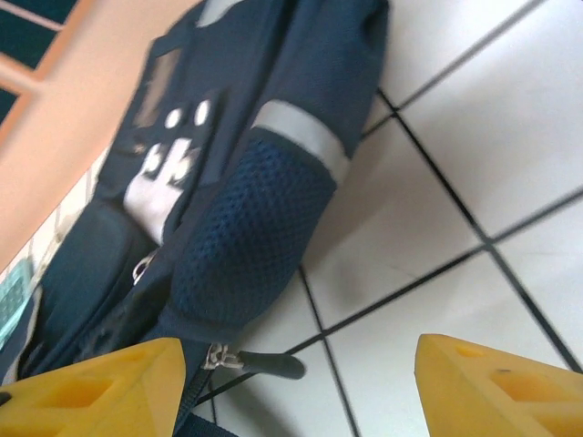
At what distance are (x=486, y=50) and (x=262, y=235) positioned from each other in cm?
16.7

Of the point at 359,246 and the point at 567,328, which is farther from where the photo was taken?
the point at 359,246

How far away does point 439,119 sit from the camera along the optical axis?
0.660 feet

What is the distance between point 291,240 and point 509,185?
109 mm

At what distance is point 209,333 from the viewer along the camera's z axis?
0.137m

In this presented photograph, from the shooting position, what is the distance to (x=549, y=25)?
7.04 inches

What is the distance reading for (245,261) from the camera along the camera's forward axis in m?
0.132

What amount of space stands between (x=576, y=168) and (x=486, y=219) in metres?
0.040

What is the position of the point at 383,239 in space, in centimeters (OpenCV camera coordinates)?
(5.1, 1.0, 20.0)

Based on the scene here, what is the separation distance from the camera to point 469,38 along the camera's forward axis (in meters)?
0.205

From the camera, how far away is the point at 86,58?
458 millimetres

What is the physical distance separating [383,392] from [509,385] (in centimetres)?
11.7

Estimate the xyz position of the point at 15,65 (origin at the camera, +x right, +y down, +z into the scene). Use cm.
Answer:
(-34.3, -19.6, 44.4)

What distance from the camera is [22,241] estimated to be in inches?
26.27

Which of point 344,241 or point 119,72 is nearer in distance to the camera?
point 344,241

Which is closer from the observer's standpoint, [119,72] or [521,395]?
[521,395]

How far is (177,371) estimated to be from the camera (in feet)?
0.291

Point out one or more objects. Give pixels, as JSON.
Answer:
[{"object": "mesh side pocket", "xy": [246, 237]}]
